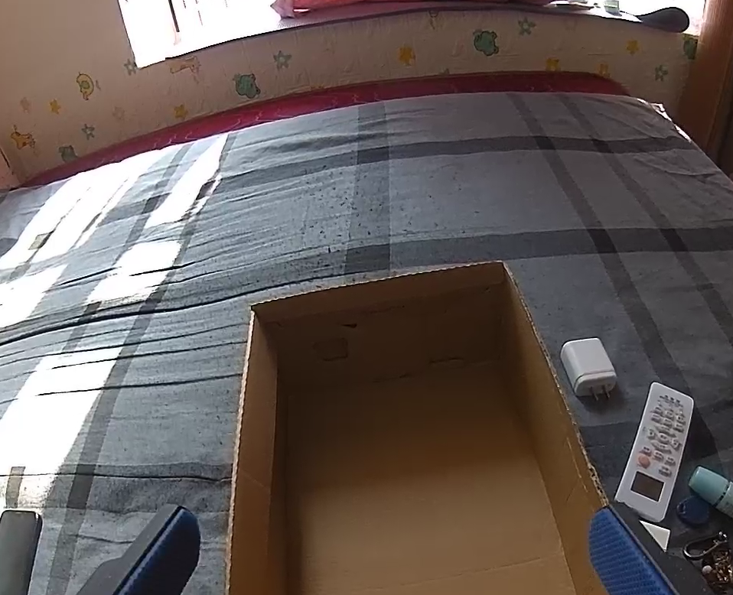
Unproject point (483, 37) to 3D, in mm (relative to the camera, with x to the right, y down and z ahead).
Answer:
(324, -775, 1199)

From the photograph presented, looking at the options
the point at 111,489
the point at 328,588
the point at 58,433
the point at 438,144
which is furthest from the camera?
the point at 438,144

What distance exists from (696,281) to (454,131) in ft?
1.70

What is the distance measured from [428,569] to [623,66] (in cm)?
151.4

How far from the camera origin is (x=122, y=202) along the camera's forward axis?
34.22 inches

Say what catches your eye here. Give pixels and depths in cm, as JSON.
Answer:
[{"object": "white remote", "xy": [656, 450], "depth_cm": 32.8}, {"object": "large white charger", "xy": [588, 365], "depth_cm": 40.2}, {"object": "empty open cardboard box", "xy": [245, 457], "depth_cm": 28.9}, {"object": "dark phone", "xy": [10, 553], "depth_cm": 33.6}]

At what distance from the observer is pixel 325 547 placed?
0.33 m

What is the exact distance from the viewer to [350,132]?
0.89 meters

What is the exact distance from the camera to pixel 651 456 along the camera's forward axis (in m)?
0.33

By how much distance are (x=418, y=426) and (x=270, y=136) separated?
2.458 ft

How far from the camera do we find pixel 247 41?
1206mm

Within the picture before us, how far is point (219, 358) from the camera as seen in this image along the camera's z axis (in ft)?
1.68

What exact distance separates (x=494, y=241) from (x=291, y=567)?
45.3 cm

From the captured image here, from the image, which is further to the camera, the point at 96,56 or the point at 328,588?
the point at 96,56

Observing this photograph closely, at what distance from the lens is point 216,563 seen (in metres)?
0.33

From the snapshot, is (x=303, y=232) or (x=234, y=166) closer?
(x=303, y=232)

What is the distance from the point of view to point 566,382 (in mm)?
414

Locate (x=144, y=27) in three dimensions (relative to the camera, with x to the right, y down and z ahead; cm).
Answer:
(-69.7, -88.6, 120.0)
